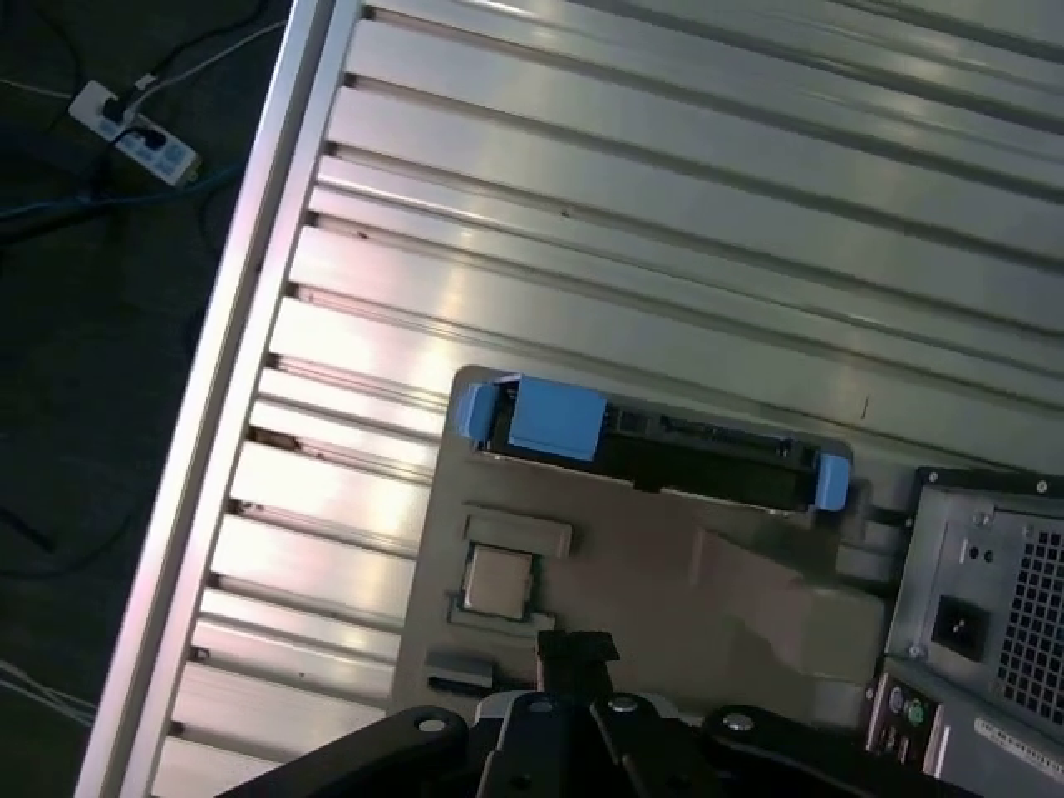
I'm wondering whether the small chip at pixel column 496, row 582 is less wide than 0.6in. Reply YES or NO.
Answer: NO
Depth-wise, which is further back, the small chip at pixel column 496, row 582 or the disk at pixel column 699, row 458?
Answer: the small chip
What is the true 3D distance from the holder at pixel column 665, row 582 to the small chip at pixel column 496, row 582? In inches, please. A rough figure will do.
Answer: 4in
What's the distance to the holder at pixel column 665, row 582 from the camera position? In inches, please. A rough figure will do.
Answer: 14in
